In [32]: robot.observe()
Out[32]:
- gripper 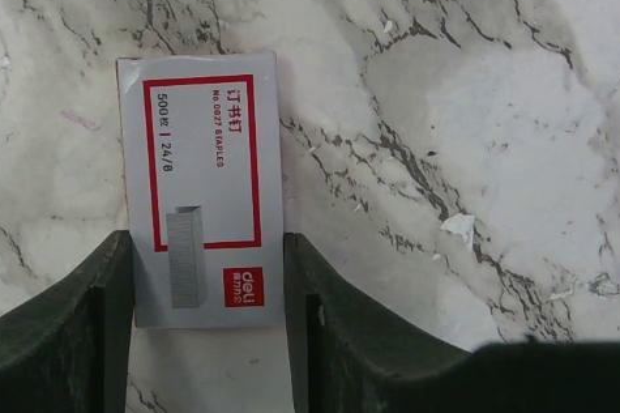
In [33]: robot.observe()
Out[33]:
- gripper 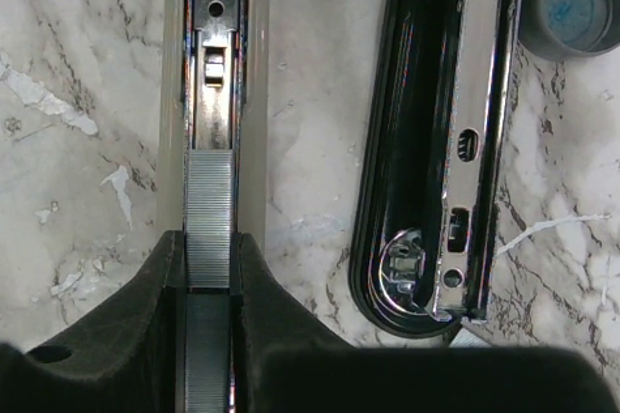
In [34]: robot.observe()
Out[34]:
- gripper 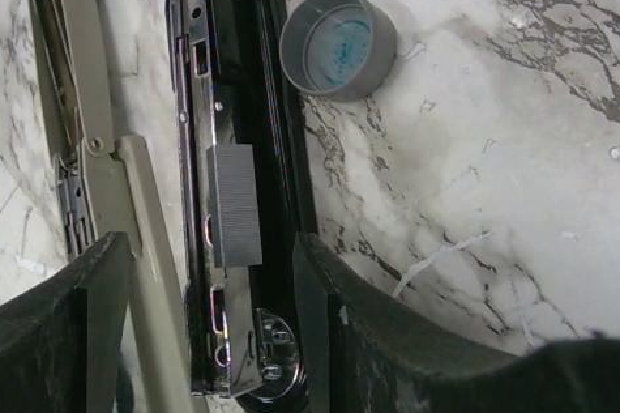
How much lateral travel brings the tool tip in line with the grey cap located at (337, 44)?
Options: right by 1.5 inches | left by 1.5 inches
right by 1.5 inches
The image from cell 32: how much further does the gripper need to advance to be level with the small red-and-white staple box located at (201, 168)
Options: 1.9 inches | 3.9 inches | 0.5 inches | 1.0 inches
0.5 inches
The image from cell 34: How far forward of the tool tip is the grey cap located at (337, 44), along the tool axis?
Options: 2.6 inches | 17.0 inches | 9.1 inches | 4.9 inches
2.6 inches
